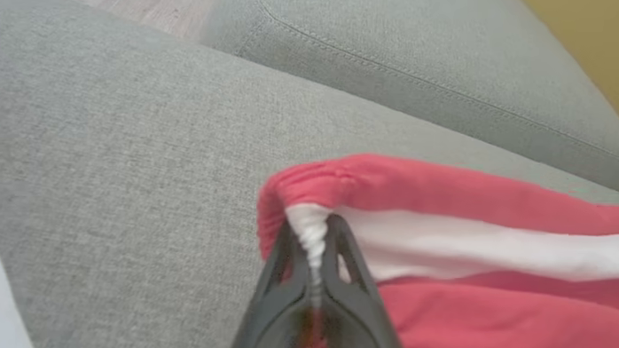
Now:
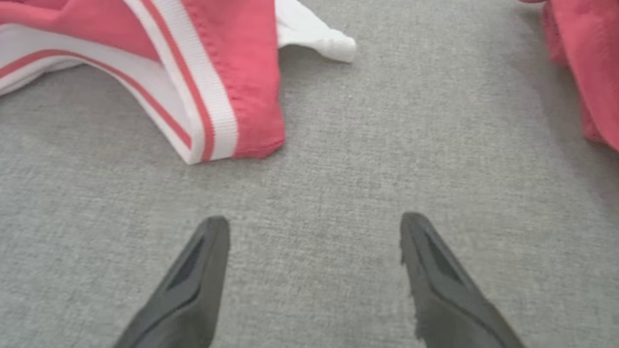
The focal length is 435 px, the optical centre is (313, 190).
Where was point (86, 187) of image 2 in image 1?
out of view
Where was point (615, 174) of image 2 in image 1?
out of view
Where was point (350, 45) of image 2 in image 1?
out of view
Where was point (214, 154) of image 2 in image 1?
out of view
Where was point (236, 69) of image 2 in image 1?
out of view
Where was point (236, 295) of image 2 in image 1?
out of view
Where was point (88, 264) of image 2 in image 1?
out of view
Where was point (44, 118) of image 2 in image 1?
out of view
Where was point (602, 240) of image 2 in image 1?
out of view
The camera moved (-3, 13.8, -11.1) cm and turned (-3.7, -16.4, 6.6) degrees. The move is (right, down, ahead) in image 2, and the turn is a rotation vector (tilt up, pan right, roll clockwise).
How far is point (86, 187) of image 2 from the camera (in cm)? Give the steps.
Same point in image 1: out of view, so can't triangulate
Depth by eye ≈ 15.6 cm
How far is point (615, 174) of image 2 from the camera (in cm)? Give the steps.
Same point in image 1: out of view, so can't triangulate
Depth by eye ≈ 17.2 cm
